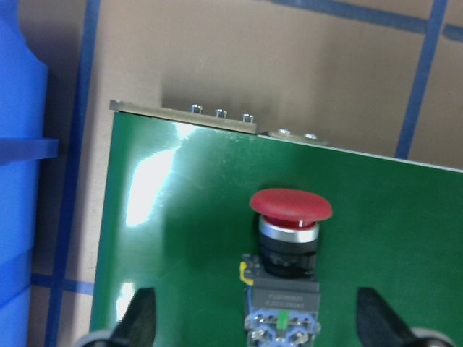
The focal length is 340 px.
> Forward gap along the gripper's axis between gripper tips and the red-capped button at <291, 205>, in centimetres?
1.7 centimetres
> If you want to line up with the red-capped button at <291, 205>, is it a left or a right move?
Right
